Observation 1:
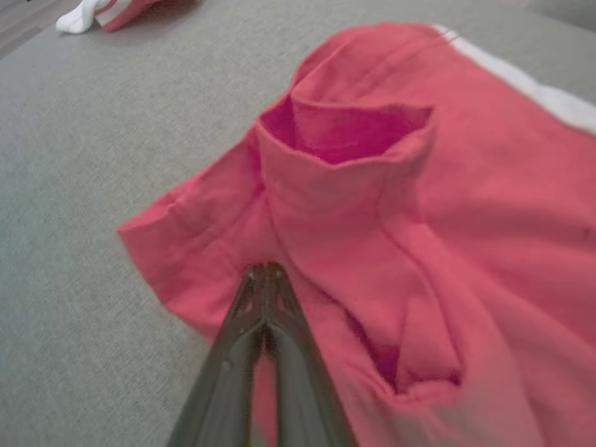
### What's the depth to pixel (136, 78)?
approximately 24 centimeters

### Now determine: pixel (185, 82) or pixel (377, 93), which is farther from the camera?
pixel (185, 82)

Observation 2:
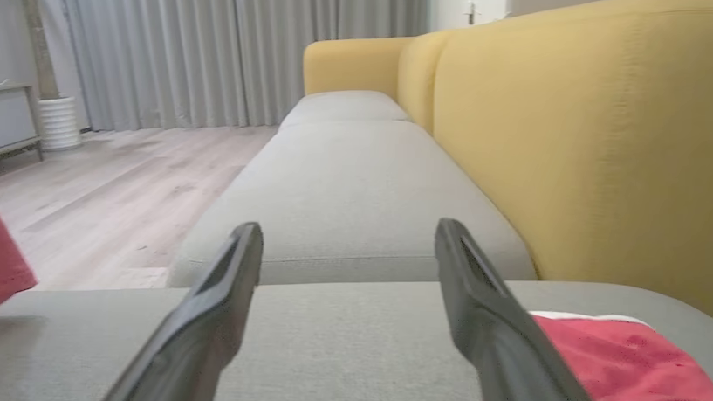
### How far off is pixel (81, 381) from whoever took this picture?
approximately 31 centimeters

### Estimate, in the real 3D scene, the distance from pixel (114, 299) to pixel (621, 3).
approximately 72 centimeters

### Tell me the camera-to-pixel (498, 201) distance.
approximately 83 centimeters

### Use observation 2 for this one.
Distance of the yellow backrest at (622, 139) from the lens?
approximately 52 centimeters

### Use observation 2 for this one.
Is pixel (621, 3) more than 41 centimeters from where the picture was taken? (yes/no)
yes

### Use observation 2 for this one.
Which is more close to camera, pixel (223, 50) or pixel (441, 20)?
pixel (441, 20)

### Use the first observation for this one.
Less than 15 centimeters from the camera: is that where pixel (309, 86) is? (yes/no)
yes

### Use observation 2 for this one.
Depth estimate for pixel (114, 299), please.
approximately 44 centimeters

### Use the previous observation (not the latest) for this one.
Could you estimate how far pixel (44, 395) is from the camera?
approximately 13 centimeters

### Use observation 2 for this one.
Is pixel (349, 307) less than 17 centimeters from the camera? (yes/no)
no

